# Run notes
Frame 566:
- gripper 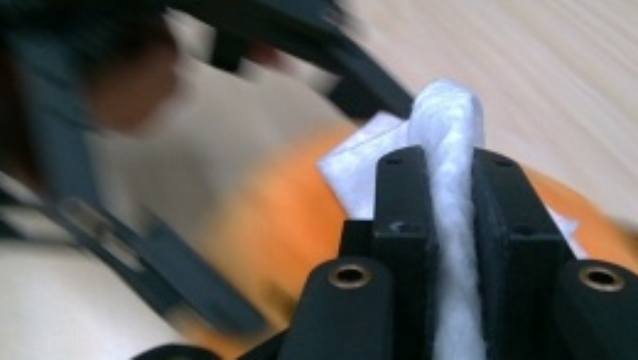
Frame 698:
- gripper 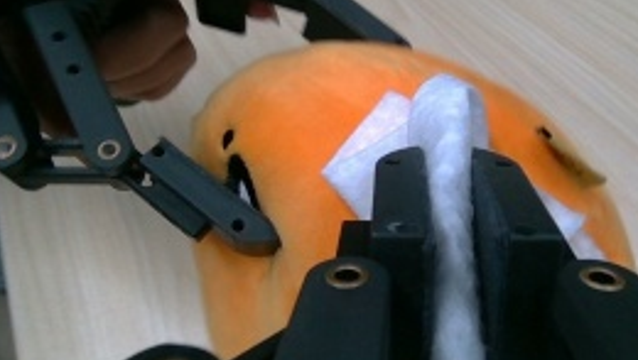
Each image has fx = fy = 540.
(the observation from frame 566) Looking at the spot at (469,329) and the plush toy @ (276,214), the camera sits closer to the spot at (469,329).
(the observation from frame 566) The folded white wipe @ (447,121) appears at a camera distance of 4.3 inches.
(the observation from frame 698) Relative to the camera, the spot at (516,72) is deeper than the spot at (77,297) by 1.8 inches.
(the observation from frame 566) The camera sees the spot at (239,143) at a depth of 10.6 inches.
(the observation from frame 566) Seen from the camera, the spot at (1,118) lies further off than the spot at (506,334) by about 2.4 inches.
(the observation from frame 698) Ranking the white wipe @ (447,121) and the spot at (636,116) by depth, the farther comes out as the spot at (636,116).
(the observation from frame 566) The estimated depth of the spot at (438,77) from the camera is 11.4 inches.
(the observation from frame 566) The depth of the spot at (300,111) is 11.0 inches.
